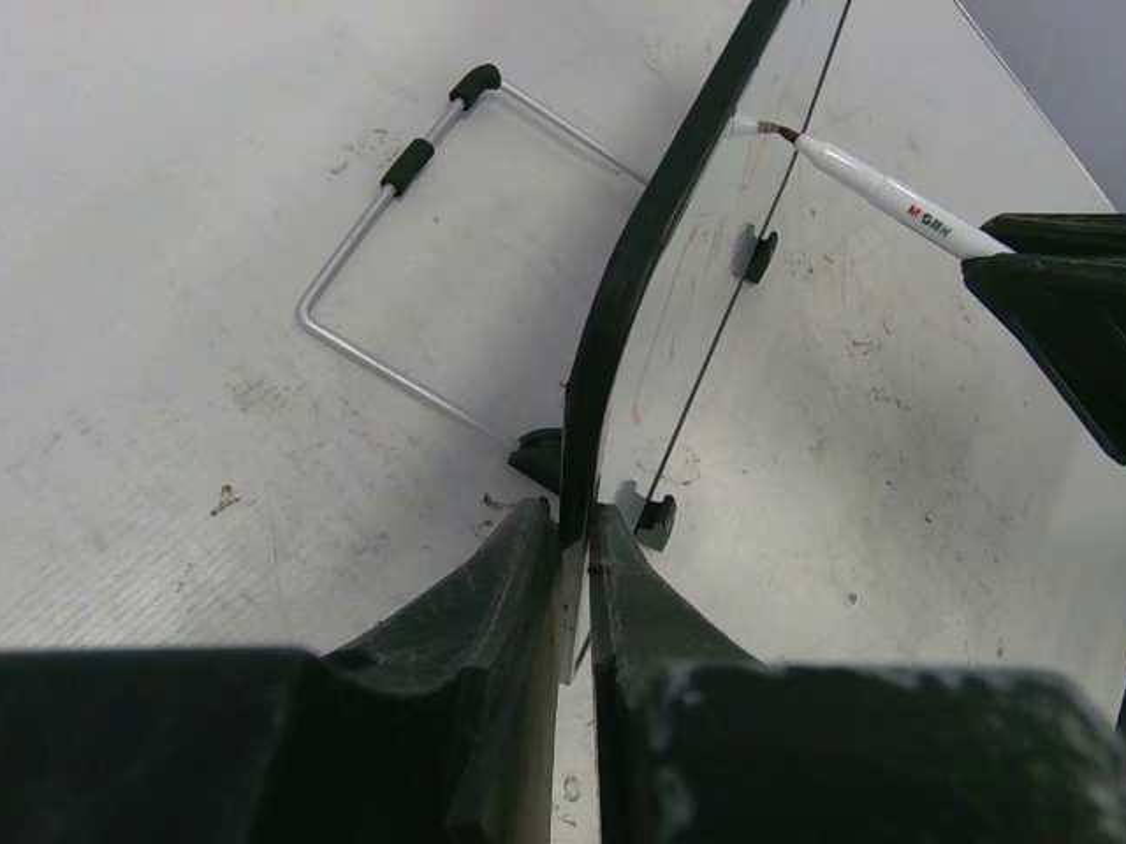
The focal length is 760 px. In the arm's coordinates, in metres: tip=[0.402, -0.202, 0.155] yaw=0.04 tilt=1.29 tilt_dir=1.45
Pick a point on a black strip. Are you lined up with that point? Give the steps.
Black strip: at (417, 153)
Where the gripper would land if lowered vertically: (392, 604)
Error right in the picture ≈ -0.012 m, after correcting for the viewing angle (in raw pixels, the point is right of the landing spot)
Error up in the picture ≈ 0.187 m
Picture right, in the arm's axes = (cos(yaw), sin(yaw)) = (cos(0.04), sin(0.04)) = (0.999, 0.040)
Picture up, in the arm's axes = (-sin(yaw), cos(yaw)) = (-0.040, 0.999)
Move = error right · picture right + error up · picture up = -0.012 · (0.999, 0.040) + 0.187 · (-0.040, 0.999) = (-0.019, 0.186) m
Target = tip + move = (0.402, -0.202) + (-0.019, 0.186) = (0.383, -0.016) m
Length of the move = √((-0.019)² + 0.186²) = 0.187 m
Lined up (within 0.02 m)? 0.187 ≥ 0.02, so no
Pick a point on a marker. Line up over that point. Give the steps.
Marker: at (878, 189)
Where the gripper would land if lowered vertically: (392, 604)
Error right in the picture ≈ 0.103 m
Error up in the picture ≈ 0.118 m
Picture right, in the arm's axes = (cos(yaw), sin(yaw)) = (cos(0.04), sin(0.04)) = (0.999, 0.040)
Picture up, in the arm's axes = (-sin(yaw), cos(yaw)) = (-0.040, 0.999)
Move = error right · picture right + error up · picture up = 0.103 · (0.999, 0.040) + 0.118 · (-0.040, 0.999) = (0.098, 0.122) m
Target = tip + move = (0.402, -0.202) + (0.098, 0.122) = (0.500, -0.080) m
Length of the move = √(0.098² + 0.122²) = 0.156 m
Lined up already (within 0.02 m)? 0.156 ≥ 0.02, so no
